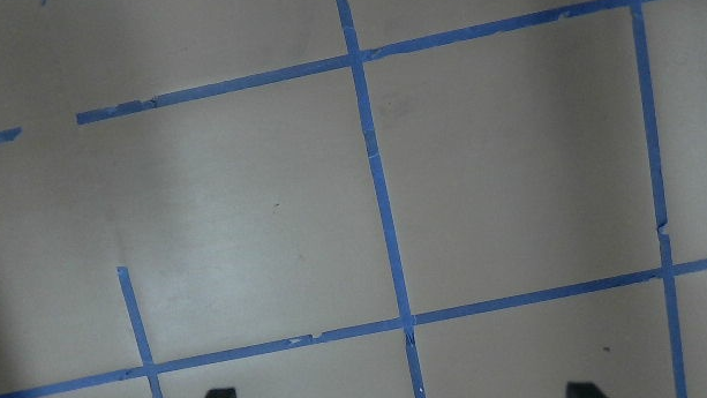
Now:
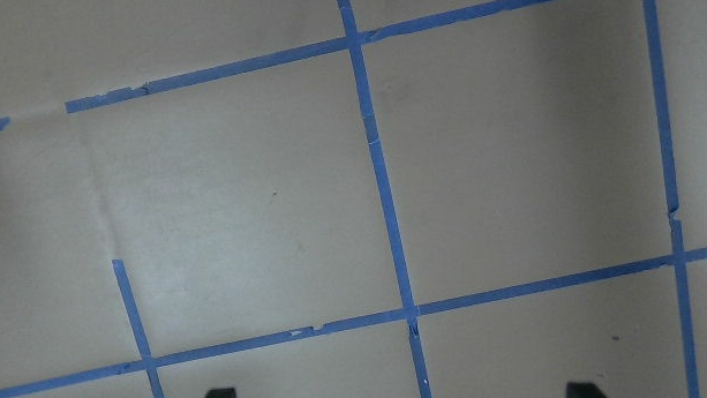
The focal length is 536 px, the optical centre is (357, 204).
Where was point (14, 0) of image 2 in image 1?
[29, 15]
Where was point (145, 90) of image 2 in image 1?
[154, 103]
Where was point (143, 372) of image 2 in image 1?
[144, 378]
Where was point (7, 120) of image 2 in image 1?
[19, 130]
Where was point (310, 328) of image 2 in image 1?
[309, 336]
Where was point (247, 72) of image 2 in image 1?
[252, 87]
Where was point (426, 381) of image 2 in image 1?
[421, 390]
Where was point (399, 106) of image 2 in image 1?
[398, 122]
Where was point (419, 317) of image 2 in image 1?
[415, 327]
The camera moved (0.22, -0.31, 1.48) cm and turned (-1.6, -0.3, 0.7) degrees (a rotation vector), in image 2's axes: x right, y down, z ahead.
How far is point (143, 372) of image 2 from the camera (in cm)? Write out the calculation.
Match in image 1: (144, 378)
Lens distortion: small
With the camera's turn undone = (144, 378) rotated by (1.6, 0.3, -0.7) degrees = (151, 364)
Parallax in x = 151 - 143 = 8 px, too small to triangulate
Depth by eye ~ 49.8 cm
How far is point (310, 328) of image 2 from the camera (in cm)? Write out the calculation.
Match in image 1: (309, 336)
Lens distortion: small
With the camera's turn undone = (309, 336) rotated by (1.6, 0.3, -0.7) degrees = (314, 321)
Parallax in y = 321 - 328 = -7 px, too small to triangulate
Depth by eye ~ 48.7 cm
